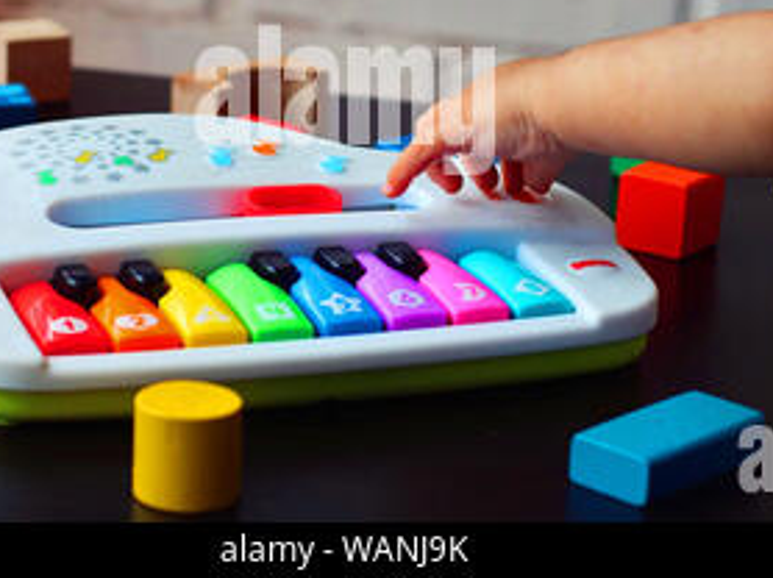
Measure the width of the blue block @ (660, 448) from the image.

2.8 centimeters.

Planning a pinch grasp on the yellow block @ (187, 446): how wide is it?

3.2 centimeters.

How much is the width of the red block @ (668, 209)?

3.8 centimeters.

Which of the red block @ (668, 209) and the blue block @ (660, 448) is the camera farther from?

The red block.

